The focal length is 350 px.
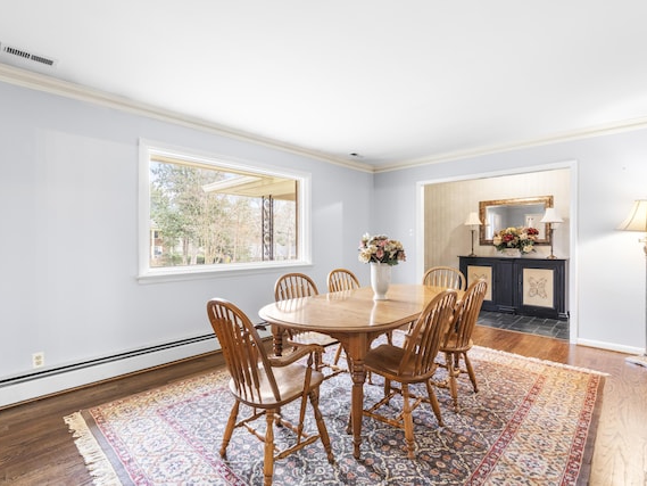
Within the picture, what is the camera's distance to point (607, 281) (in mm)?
3859

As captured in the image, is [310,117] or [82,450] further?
[310,117]

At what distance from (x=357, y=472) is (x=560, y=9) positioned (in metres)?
2.68

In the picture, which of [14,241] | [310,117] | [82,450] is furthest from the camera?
[310,117]

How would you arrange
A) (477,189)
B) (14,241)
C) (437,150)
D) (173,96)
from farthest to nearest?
(477,189) → (437,150) → (173,96) → (14,241)

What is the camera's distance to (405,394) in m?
1.98

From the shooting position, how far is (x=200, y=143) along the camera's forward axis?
3.60 metres

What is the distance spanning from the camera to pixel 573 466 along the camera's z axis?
6.12 ft

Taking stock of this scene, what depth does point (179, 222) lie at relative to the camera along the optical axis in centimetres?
356

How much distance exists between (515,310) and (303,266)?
3.52 metres

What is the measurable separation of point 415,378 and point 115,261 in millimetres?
2621

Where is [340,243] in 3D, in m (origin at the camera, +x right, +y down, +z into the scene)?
(0.25, 0.00, 5.26)

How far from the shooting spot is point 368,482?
5.64 ft

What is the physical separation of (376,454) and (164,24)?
272cm

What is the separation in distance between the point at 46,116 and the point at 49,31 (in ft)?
2.74

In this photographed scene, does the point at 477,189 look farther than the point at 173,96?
Yes

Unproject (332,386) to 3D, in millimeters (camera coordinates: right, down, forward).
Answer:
(70, 1155, 2803)

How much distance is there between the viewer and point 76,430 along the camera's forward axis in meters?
2.13

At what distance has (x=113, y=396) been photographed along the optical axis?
2.60 m

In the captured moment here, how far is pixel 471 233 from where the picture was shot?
6.27 metres

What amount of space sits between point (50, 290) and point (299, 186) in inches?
120

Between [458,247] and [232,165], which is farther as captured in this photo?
[458,247]

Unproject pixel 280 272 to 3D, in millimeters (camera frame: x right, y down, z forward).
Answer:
(-552, 374, 4382)
